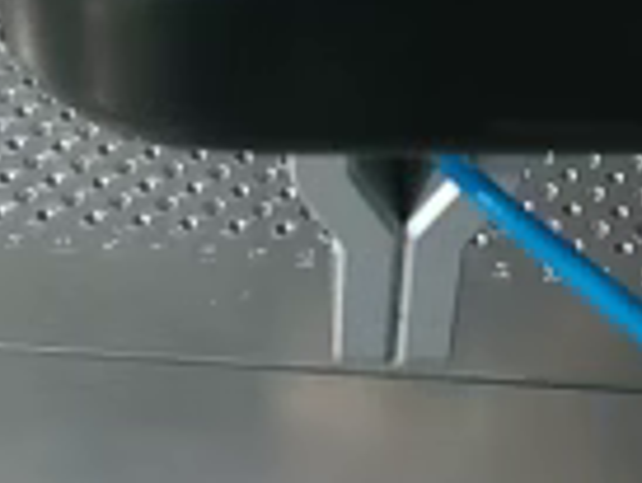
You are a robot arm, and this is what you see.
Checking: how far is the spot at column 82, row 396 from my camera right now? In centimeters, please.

about 52.9 centimeters

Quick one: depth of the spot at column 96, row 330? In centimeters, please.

about 55.0 centimeters

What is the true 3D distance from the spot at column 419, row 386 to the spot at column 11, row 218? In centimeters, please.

about 18.4 centimeters

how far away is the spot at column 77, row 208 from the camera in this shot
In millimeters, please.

about 591 millimeters

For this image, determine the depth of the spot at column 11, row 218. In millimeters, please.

about 586 millimeters

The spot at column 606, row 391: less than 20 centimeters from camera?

no

